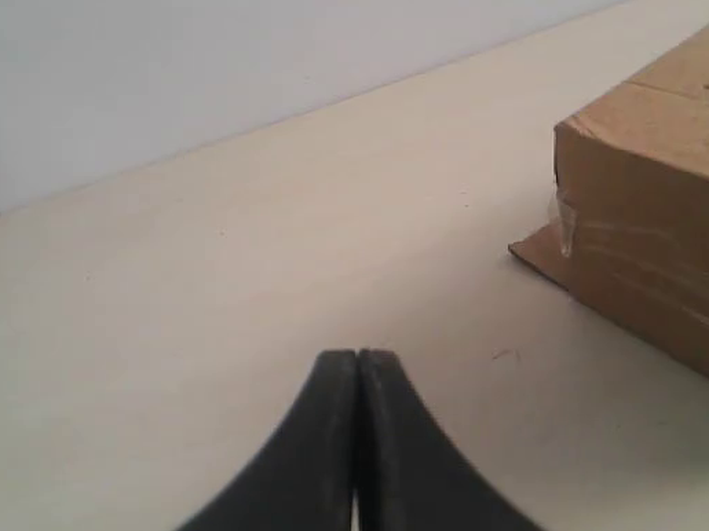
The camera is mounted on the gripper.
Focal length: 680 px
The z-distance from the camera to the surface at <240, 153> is 61 centimetres.
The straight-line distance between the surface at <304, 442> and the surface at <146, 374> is 34 centimetres.
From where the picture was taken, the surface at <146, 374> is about 41 centimetres away.
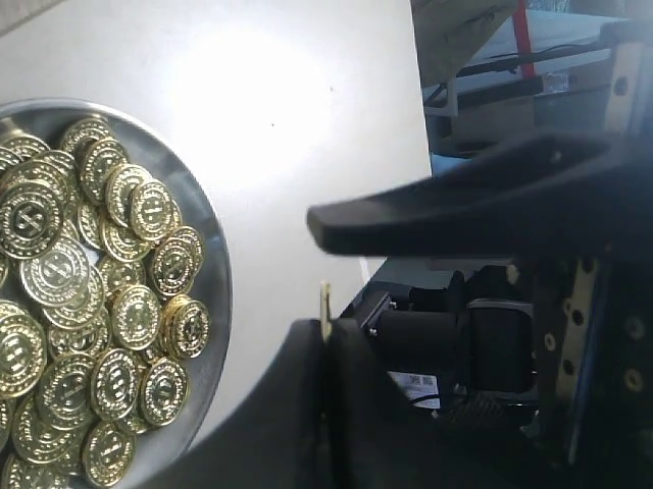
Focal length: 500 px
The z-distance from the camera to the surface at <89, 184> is 25 centimetres.
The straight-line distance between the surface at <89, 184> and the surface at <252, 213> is 15 centimetres.
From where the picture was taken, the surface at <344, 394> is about 8 centimetres away.
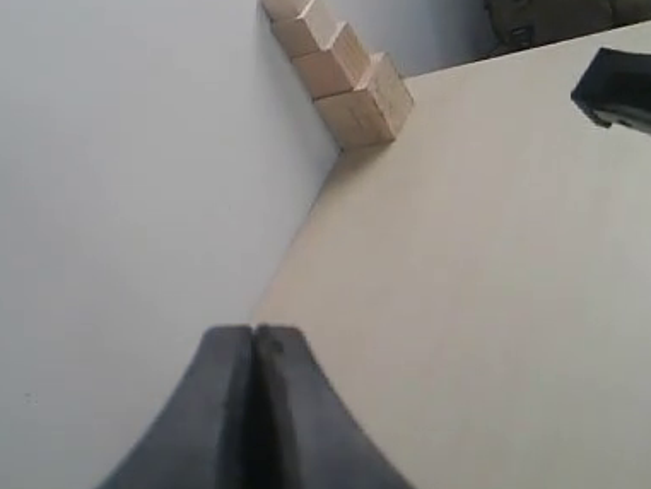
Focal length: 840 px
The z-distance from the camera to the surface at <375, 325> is 79 centimetres.
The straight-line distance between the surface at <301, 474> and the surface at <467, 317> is 67 centimetres.
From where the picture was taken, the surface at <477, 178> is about 88 centimetres away.
